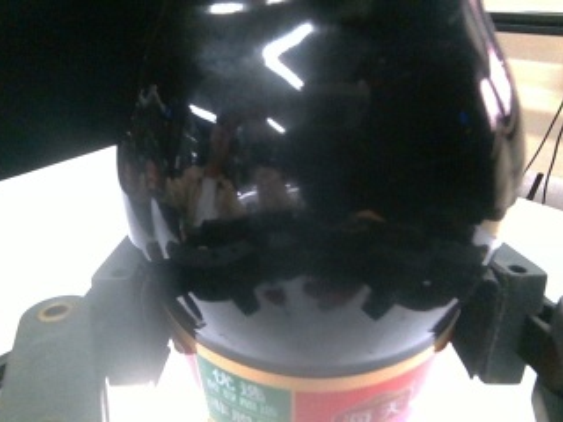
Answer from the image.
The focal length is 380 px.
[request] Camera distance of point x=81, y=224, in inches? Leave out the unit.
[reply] 12.7
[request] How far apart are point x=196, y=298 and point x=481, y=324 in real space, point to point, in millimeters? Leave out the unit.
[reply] 60
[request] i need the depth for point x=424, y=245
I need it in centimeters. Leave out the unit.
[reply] 5.4
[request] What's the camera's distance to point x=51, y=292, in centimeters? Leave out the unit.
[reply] 25.2
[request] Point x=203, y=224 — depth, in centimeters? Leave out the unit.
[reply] 5.3
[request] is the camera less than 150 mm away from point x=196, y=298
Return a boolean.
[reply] True
